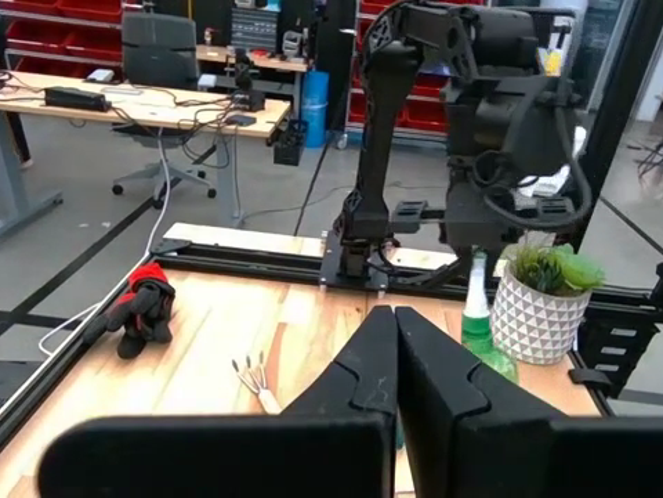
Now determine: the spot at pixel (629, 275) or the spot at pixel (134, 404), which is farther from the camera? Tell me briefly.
The spot at pixel (629, 275) is more distant.
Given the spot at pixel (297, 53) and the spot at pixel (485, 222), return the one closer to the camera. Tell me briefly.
Looks like the spot at pixel (485, 222).
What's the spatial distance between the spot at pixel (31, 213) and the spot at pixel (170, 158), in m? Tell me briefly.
Around 1.0 meters.
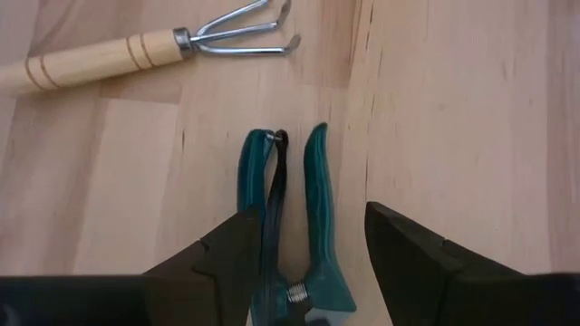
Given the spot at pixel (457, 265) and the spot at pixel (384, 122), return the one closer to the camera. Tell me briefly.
Looks like the spot at pixel (457, 265).
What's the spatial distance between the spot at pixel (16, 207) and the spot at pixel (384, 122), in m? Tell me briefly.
Around 0.2 meters.
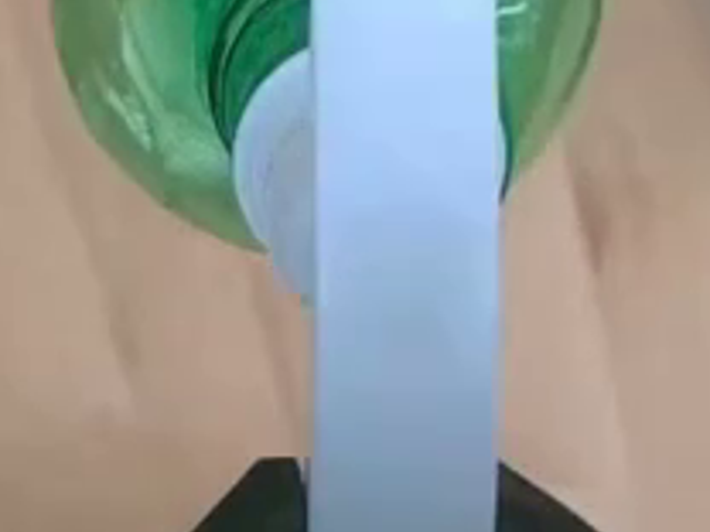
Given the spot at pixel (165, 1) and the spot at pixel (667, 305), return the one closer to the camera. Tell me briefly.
Looks like the spot at pixel (165, 1).
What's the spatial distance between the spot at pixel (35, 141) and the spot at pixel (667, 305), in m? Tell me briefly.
Around 0.2 meters.
